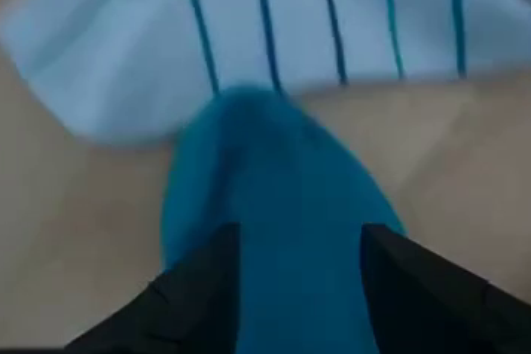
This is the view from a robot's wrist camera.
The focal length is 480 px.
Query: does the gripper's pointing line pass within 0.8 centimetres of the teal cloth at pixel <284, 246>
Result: no
